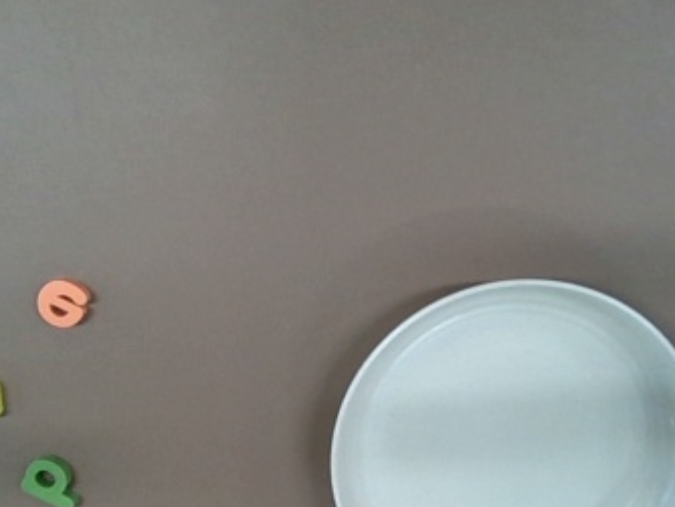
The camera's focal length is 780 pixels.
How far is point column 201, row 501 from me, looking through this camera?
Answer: 434 millimeters
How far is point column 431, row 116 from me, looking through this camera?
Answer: 408 millimeters
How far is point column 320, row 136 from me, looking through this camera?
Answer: 409 millimeters
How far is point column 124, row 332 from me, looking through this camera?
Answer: 422 millimeters
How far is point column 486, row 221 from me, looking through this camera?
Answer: 414 millimeters
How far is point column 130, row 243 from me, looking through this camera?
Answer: 416 millimeters
